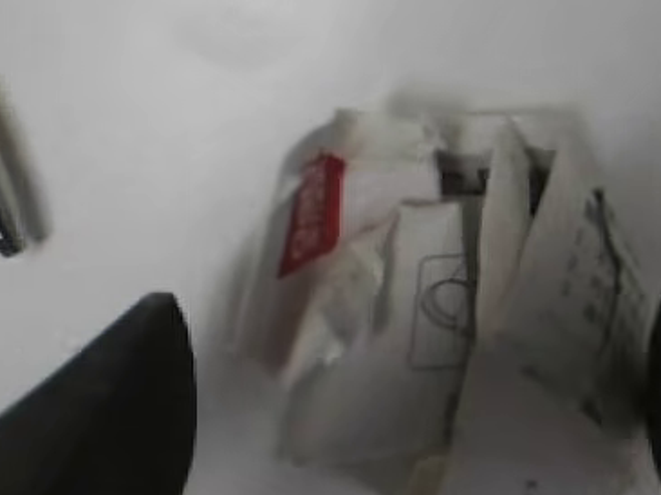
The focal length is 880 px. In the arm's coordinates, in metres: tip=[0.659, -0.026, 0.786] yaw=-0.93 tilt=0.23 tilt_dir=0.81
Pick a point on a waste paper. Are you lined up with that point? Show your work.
Waste paper: pixel (456, 318)
Going straight down, the gripper lands at: (423, 360)
Gap right in the picture ≈ 0.004 m
Gap up in the picture ≈ 0.011 m
Picture right, in the arm's axes = (cos(yaw), sin(yaw)) = (cos(-0.93), sin(-0.93)) = (0.598, -0.802)
Picture up, in the arm's axes = (-sin(yaw), cos(yaw)) = (0.802, 0.598)
Move = gap right × picture right + gap up × picture up = 0.004 × (0.598, -0.802) + 0.011 × (0.802, 0.598) = (0.011, 0.003) m
New position = tip + move = (0.659, -0.026) + (0.011, 0.003) = (0.670, -0.023) m
Length of the move = √(0.011² + 0.003²) = 0.011 m
Lined up (within 0.02 m)? 0.011 < 0.02, so yes
